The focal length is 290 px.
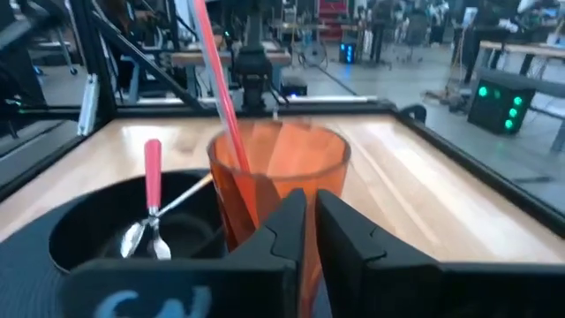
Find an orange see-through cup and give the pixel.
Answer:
(278,168)

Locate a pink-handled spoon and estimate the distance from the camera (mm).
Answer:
(152, 177), 322 mm

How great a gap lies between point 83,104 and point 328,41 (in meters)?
4.754

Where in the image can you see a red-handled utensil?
(216, 62)

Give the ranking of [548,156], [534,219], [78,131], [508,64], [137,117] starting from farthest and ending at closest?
[508,64] > [548,156] > [137,117] > [78,131] > [534,219]

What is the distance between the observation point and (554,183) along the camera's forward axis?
218.5cm

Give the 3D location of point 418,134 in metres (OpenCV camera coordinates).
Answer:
(0.326, -0.056, 0.680)

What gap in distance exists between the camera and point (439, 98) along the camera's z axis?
12.543ft

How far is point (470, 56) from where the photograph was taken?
375.3 centimetres

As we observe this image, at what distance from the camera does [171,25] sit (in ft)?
7.738

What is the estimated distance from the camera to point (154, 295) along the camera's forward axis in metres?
0.035

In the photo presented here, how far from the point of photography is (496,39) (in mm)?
3458

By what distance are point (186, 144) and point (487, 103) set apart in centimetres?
368.9

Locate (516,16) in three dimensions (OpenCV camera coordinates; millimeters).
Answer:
(2668, -1613, 3219)

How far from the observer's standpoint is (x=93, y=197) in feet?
1.030

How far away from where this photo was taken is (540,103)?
3.386 m

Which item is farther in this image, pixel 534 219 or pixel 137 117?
pixel 137 117

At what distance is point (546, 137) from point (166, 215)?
4.034 meters

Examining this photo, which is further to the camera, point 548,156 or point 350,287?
point 548,156

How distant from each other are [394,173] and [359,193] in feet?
0.330
